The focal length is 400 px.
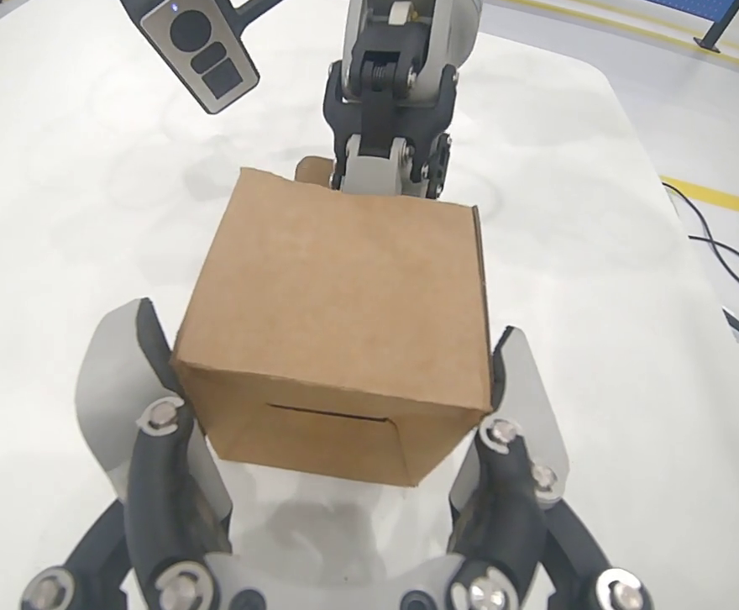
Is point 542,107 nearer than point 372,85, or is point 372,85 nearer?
point 372,85

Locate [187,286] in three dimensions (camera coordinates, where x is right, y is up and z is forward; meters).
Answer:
(-0.091, 0.010, 0.196)

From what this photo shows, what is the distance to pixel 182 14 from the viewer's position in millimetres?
156

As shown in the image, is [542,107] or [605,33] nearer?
[542,107]

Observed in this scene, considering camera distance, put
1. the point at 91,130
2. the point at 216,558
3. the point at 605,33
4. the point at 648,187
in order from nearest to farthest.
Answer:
the point at 216,558 → the point at 91,130 → the point at 648,187 → the point at 605,33

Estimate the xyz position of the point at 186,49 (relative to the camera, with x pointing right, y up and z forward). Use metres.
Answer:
(-0.078, 0.109, 0.168)

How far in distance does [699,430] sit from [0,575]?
12.03 inches

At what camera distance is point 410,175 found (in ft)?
0.519

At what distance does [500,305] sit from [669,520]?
0.408 ft

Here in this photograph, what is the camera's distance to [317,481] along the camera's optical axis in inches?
6.05

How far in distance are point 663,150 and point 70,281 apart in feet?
6.829

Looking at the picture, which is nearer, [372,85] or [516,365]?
[516,365]

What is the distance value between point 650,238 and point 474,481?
11.32 inches

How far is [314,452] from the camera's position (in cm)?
13.2

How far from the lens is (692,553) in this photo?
0.541 ft

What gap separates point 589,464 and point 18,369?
0.254m

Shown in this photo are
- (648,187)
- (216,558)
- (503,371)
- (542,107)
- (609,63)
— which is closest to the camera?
(216,558)

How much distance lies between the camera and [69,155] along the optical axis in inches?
9.28

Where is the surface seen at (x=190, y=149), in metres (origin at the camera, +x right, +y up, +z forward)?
(-0.118, 0.103, 0.259)

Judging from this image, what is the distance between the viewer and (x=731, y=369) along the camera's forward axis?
0.234 metres

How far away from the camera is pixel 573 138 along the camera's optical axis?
36.3 cm

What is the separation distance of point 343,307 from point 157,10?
0.471 feet

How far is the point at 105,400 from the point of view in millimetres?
80
